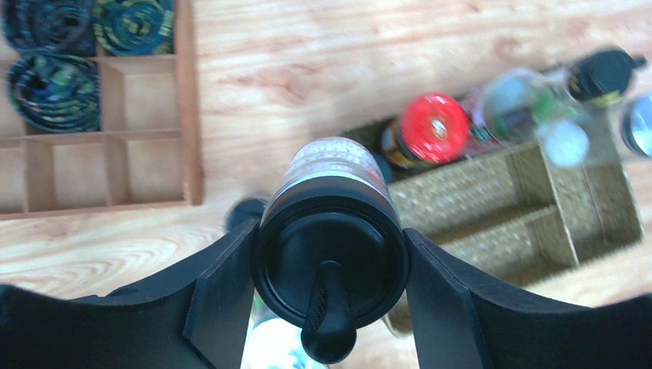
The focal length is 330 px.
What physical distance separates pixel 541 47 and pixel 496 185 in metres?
0.215

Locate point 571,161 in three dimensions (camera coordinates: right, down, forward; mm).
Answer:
(300, -33, 411)

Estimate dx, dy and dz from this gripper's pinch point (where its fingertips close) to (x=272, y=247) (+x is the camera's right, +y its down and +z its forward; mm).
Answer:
(-21, 3, -28)

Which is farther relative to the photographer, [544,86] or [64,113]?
[64,113]

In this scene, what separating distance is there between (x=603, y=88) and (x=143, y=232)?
0.473m

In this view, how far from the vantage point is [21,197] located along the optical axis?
1.299ft

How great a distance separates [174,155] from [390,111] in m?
0.287

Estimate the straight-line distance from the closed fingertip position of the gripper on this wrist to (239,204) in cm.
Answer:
19.5

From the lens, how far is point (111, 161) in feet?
1.228

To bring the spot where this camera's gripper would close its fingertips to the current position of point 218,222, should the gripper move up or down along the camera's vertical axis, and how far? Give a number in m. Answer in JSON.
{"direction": "down", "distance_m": 0.026}

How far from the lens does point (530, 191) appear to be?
1.458ft

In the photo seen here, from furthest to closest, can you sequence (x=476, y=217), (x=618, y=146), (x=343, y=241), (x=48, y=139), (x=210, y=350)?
(x=476, y=217), (x=48, y=139), (x=618, y=146), (x=343, y=241), (x=210, y=350)

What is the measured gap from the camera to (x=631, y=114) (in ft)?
1.038

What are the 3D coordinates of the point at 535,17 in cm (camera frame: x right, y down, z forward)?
(29.6, -24.8, 47.7)

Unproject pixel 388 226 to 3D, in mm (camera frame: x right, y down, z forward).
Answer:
(21, 14, 121)

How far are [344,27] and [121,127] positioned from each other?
0.313 metres

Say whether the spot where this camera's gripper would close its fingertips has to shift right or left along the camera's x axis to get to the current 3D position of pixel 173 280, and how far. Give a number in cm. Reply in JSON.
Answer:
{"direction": "left", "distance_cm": 3.8}

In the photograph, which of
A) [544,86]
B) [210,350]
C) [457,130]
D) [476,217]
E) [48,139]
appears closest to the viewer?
[210,350]

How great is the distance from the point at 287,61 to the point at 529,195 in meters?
0.373

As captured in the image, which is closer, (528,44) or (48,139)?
(48,139)

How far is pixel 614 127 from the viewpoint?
1.099 ft

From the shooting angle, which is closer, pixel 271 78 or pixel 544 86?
pixel 544 86

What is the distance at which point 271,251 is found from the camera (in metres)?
0.122

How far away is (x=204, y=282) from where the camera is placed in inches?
3.34

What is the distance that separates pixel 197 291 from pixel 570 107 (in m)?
0.272

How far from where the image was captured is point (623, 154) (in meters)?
0.339

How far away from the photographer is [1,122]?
0.383 metres
